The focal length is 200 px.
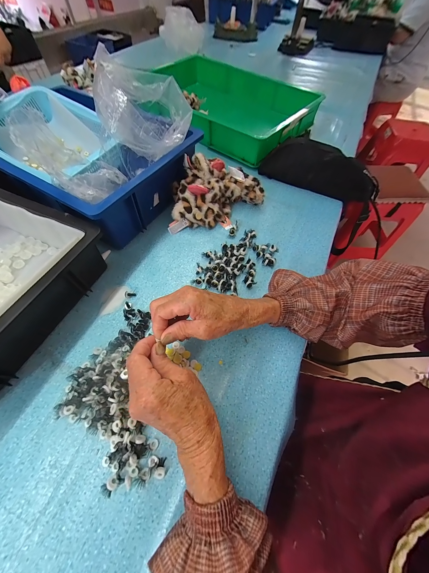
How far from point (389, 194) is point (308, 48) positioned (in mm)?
1038

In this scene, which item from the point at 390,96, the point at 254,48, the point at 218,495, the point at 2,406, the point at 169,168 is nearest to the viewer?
the point at 218,495

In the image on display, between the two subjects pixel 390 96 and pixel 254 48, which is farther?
pixel 390 96

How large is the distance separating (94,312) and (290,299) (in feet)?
1.043

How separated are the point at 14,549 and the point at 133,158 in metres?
0.533

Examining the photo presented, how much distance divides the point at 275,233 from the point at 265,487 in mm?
416

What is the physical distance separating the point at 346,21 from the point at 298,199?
1905 mm

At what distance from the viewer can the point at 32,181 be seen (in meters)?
0.339

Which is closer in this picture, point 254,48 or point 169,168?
point 169,168

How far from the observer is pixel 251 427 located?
0.266 metres

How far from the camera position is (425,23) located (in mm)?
1249

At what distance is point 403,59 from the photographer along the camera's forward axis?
1359 mm

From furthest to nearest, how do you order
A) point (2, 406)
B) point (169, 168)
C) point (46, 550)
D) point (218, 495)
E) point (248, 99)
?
point (248, 99) → point (169, 168) → point (2, 406) → point (46, 550) → point (218, 495)

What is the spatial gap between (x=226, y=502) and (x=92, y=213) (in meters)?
0.383

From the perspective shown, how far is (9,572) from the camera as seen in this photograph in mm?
202

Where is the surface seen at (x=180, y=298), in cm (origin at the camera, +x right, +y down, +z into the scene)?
(-3.9, 1.4, 23.5)

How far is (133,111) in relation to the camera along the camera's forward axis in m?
0.317

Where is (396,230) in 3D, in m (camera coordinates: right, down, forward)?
(0.986, -0.305, 1.106)

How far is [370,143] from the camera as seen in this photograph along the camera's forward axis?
4.402 ft

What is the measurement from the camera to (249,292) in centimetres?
37.1

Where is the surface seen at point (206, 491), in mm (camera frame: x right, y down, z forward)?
(-7, 190, 189)

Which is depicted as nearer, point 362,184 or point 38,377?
point 38,377

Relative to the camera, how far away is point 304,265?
0.405 m
